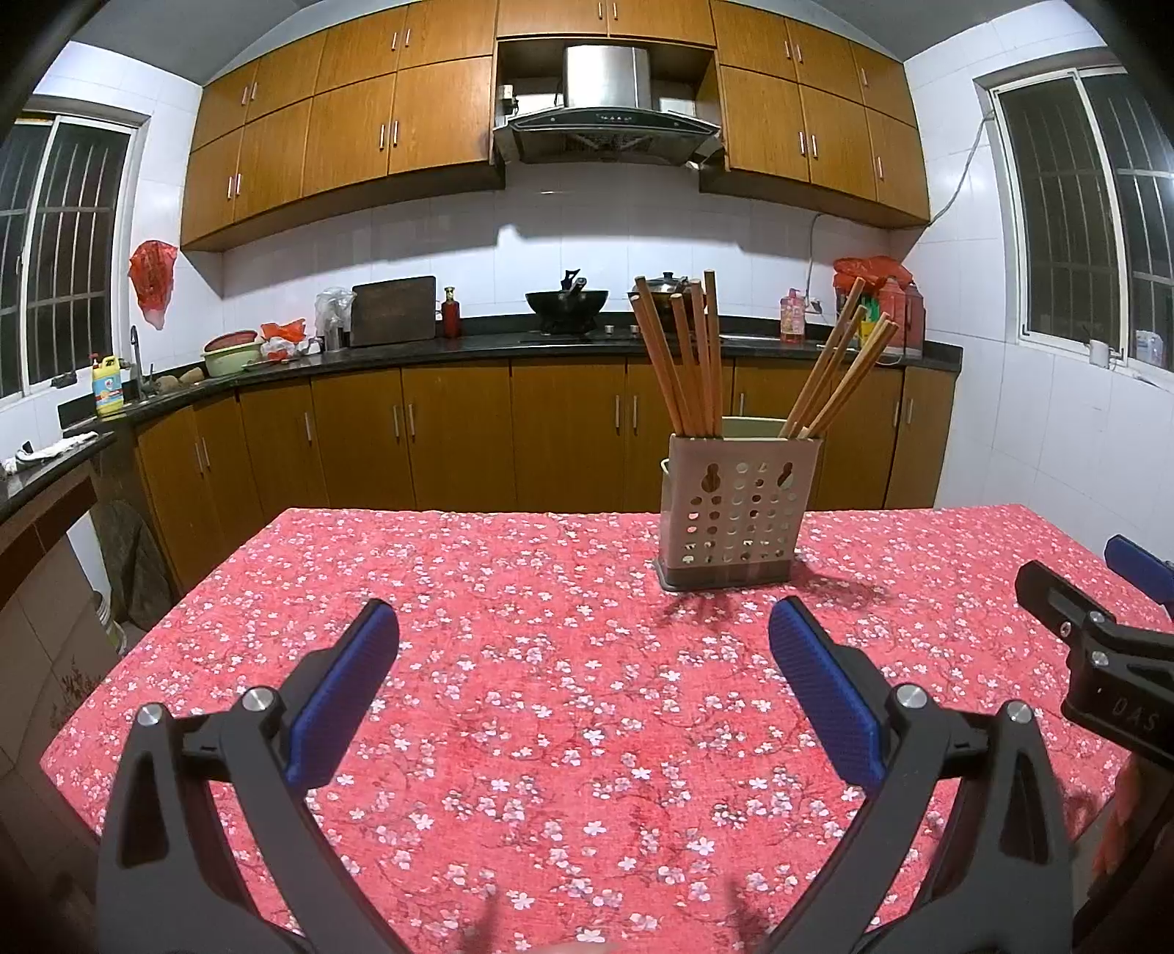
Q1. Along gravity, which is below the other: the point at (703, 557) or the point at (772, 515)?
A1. The point at (703, 557).

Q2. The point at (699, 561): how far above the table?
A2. 2.7 cm.

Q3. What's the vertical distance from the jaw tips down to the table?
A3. 15.6 cm.

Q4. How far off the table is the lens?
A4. 23.6 cm.

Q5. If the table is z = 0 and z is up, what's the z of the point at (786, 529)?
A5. 5.5 cm.

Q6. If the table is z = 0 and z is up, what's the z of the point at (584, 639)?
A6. 0.0 cm.

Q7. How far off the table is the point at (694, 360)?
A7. 20.4 cm.

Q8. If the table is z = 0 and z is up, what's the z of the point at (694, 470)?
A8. 11.6 cm.

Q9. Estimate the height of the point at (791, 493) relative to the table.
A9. 9.3 cm.

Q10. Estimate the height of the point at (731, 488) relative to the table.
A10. 9.9 cm.

